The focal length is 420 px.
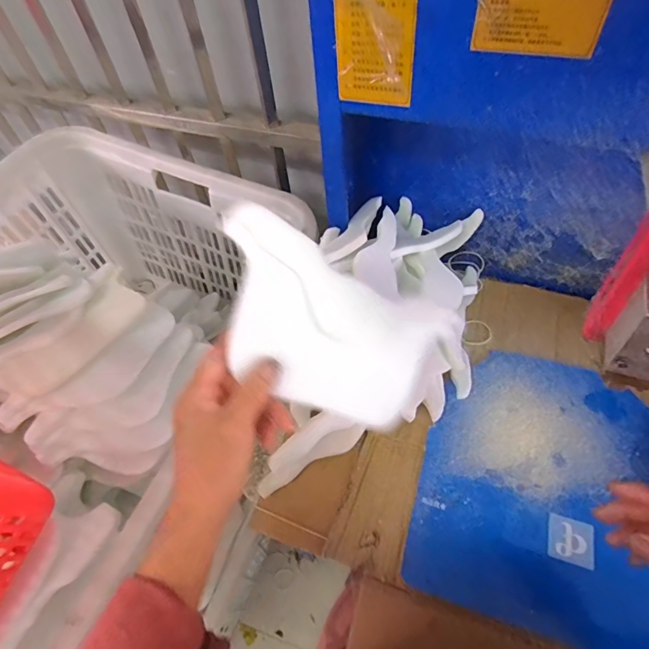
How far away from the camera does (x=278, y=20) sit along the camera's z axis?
0.656 m

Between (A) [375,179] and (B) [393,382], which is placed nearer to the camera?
(B) [393,382]

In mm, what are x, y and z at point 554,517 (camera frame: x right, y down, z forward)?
(261, 219, 481)

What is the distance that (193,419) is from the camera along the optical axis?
12.49 inches

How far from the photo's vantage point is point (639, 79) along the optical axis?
1.155 ft

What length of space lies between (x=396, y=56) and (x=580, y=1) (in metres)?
0.154

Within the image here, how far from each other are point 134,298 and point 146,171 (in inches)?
12.57

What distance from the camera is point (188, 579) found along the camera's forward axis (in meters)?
0.294

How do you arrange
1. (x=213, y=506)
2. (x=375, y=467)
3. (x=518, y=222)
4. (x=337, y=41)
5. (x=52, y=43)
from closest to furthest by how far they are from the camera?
(x=213, y=506)
(x=337, y=41)
(x=375, y=467)
(x=518, y=222)
(x=52, y=43)

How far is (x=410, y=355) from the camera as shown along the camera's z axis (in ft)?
1.402

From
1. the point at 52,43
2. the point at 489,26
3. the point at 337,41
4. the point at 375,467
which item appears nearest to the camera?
the point at 489,26

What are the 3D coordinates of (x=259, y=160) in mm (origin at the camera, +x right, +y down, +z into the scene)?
(-135, -341, 880)

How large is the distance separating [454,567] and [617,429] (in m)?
0.272

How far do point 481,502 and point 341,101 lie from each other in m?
0.489

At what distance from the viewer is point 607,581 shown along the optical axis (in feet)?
1.466

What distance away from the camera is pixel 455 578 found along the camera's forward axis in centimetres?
45.8

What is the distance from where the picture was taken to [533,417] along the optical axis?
549 mm

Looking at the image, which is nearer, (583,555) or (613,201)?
(583,555)

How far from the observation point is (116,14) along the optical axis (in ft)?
2.317

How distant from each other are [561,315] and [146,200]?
78.8 centimetres

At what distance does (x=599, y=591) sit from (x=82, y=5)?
104.3 centimetres

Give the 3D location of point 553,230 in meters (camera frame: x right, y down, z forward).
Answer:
(0.330, -0.135, 0.610)

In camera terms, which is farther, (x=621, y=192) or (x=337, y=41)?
(x=621, y=192)
